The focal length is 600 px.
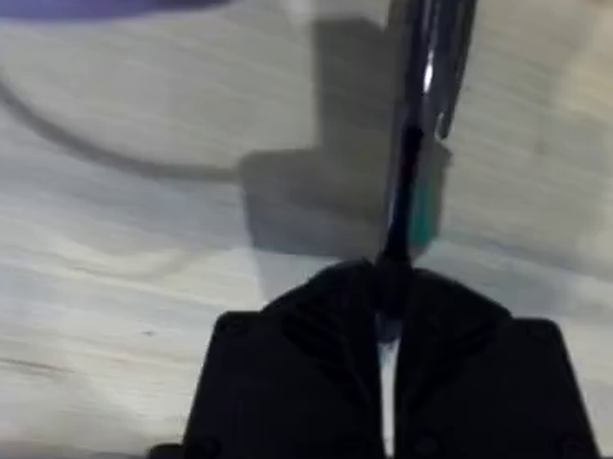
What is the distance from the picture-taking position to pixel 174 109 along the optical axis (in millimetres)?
175

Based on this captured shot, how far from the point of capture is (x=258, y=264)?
8.46 inches

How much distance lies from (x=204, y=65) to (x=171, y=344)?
0.120m

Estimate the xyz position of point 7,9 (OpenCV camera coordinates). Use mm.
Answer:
(-71, -53, 157)

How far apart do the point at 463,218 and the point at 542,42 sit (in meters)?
0.065

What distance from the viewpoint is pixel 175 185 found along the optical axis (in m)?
0.192

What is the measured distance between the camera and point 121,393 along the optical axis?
263 millimetres

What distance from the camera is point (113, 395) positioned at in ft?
0.867

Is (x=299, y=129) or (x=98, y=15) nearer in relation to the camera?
(x=98, y=15)

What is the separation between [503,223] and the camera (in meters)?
0.202

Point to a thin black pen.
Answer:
(423, 99)

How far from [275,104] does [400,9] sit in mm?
43

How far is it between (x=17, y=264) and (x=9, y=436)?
0.362 ft

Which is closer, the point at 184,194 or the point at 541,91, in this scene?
the point at 541,91

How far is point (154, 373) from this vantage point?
0.837 feet

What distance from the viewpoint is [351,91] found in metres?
0.170

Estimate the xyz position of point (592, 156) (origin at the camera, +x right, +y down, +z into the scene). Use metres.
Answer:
(0.091, -0.024, 0.183)

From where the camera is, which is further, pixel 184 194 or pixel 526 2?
pixel 184 194
